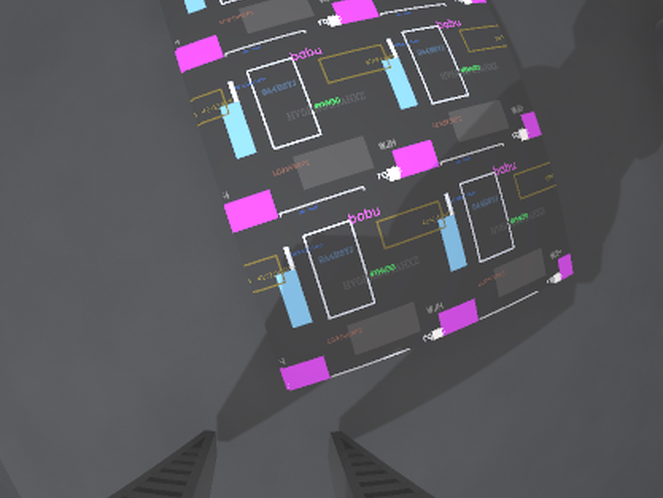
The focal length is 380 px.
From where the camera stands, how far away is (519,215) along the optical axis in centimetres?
13.3

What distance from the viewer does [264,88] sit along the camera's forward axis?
11.6 centimetres

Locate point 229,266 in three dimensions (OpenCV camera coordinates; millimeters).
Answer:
(-35, 6, 128)

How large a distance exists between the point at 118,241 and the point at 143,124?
4.3cm

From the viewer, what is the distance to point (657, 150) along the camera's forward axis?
157 millimetres

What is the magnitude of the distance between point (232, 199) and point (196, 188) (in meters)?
0.02

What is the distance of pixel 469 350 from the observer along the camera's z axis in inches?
5.67

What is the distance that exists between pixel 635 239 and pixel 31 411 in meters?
0.30

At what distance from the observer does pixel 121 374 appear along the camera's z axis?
0.408ft

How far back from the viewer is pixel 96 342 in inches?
4.80

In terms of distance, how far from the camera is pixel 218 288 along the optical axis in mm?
128

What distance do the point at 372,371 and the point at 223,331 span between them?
0.06 m

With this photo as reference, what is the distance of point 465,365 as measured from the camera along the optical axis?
144mm

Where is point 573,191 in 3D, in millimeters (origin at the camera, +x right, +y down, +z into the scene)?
(109, -24, 147)
